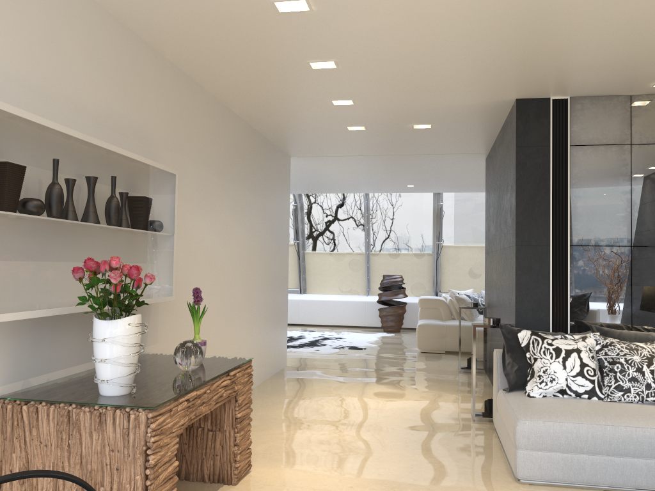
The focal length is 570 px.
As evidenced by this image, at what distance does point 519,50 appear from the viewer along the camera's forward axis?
3.95 metres

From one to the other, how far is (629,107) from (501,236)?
175 cm

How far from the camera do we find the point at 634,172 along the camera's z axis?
16.0 ft

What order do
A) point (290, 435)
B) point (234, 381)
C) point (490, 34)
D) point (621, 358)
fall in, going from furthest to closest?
1. point (290, 435)
2. point (621, 358)
3. point (490, 34)
4. point (234, 381)

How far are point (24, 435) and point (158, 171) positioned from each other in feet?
5.96

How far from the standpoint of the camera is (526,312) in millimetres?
4973

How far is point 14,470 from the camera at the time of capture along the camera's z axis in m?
2.53

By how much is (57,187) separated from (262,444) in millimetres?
2556

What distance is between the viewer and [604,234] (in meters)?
4.88

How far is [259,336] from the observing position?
258 inches

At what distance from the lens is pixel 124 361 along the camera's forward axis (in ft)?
8.63

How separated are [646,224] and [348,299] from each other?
8528mm

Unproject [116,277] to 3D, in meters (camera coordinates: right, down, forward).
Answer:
(-0.94, 0.14, 2.54)

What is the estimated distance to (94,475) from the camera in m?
2.46

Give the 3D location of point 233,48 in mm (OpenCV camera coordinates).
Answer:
(-661, -1391, 3999)

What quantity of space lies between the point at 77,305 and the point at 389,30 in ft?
8.19

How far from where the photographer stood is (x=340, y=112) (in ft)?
18.4

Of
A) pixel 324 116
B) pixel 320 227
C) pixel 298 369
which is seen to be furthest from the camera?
pixel 320 227

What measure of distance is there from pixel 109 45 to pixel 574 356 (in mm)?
3791

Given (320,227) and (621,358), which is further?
(320,227)

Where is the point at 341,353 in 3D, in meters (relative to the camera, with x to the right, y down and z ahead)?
(0.23, 1.72, 9.01)

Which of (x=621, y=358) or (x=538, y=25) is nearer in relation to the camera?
(x=538, y=25)

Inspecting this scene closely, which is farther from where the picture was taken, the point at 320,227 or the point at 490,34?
the point at 320,227
